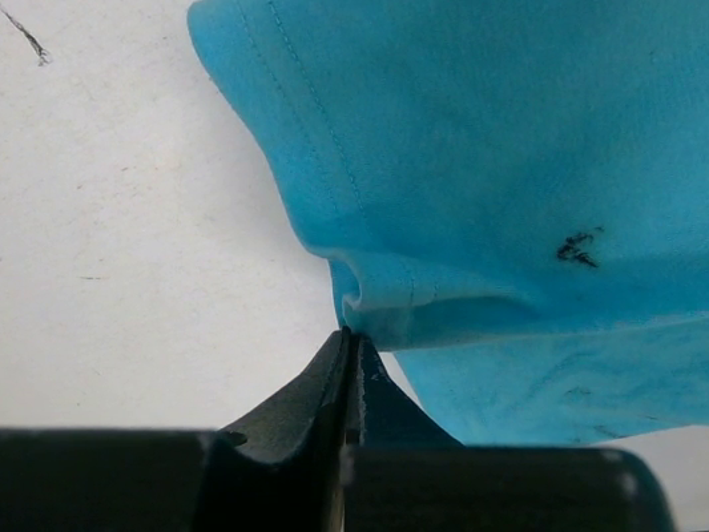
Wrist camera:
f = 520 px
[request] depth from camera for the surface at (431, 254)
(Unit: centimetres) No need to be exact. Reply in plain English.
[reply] From the viewpoint of this photo, the surface at (431, 254) is 14 centimetres away.
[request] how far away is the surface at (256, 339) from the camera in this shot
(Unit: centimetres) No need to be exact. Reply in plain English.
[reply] The range from the camera to the surface at (256, 339) is 18 centimetres.
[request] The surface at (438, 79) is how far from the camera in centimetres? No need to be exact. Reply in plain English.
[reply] The surface at (438, 79) has a depth from the camera of 11 centimetres.
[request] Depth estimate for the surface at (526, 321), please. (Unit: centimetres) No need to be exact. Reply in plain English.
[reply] From the lens, the surface at (526, 321) is about 15 centimetres away.
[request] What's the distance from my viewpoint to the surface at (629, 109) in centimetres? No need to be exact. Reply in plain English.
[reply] As far as I can tell, the surface at (629, 109) is 11 centimetres from the camera.
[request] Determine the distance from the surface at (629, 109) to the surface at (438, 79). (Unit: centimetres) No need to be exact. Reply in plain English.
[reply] The 3D distance between the surface at (629, 109) and the surface at (438, 79) comes to 4 centimetres.
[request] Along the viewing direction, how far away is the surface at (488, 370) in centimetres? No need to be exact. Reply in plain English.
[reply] In this image, the depth of the surface at (488, 370) is roughly 18 centimetres.
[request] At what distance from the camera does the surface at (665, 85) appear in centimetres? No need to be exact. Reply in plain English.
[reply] The depth of the surface at (665, 85) is 11 centimetres.
